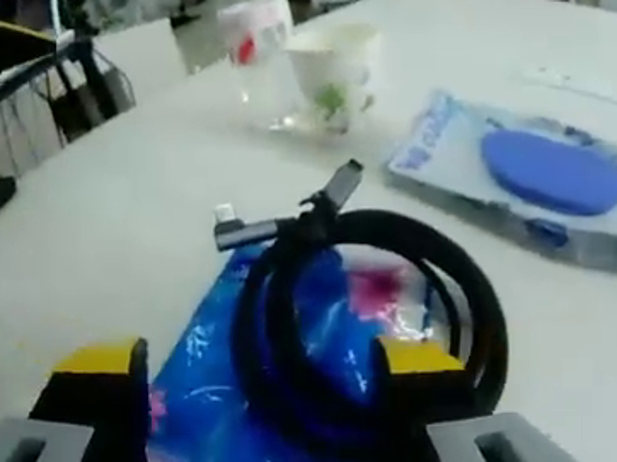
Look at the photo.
Prompt: please estimate depth for the paper cup @ 336,60
1) 37 centimeters
2) 22 centimeters
3) 61 centimeters
4) 13 centimeters
Response: 2

Prompt: Check whether the width of the paper cup @ 336,60 is under 3 centimeters.
1) Yes
2) No
Response: 2

